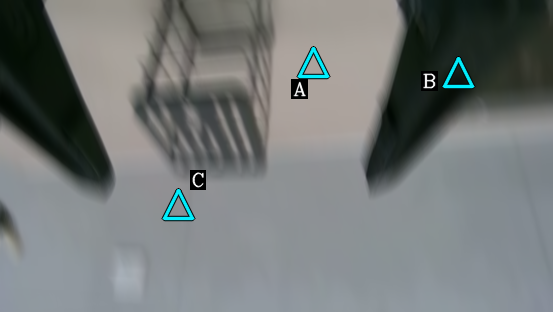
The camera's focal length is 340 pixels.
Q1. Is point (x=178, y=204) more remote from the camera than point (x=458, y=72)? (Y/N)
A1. Y

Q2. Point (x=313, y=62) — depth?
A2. 54.8 centimeters

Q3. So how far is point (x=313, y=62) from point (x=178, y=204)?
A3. 55.8 centimeters

